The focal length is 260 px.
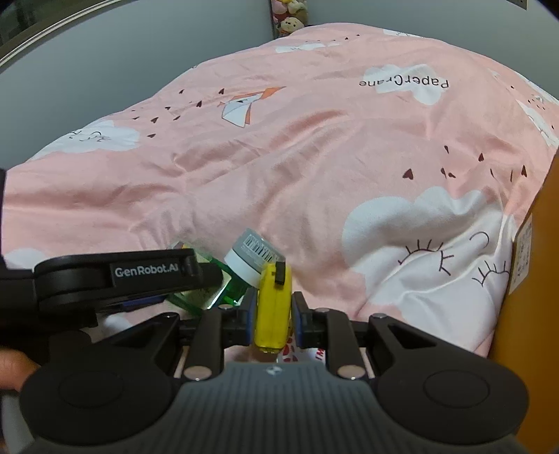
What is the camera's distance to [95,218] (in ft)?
0.757

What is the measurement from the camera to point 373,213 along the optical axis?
0.197 meters

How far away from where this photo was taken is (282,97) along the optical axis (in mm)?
369

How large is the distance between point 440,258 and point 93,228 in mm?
324

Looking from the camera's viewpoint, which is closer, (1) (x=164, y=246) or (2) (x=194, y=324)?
(2) (x=194, y=324)

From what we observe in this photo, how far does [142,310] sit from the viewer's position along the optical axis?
173mm

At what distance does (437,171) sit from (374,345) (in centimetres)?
19.7

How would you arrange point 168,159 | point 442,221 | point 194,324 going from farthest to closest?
point 168,159, point 442,221, point 194,324

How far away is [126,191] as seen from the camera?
25.5 cm

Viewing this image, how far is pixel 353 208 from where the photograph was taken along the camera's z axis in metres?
0.205

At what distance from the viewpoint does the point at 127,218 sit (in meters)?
0.251

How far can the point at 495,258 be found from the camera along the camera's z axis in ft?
0.561

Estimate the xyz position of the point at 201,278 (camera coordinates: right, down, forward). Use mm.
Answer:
(-39, 22, 133)

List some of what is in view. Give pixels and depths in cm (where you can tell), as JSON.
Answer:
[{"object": "jar", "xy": [251, 258], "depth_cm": 19.8}, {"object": "orange-brown cardboard box", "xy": [524, 315]}, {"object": "green bottle", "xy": [198, 293]}]

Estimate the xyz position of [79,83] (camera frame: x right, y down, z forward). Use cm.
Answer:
(-87.3, -68.0, 76.9)

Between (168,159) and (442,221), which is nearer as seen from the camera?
(442,221)

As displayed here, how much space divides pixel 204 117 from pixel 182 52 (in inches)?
47.87

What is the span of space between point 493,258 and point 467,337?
3.29 inches
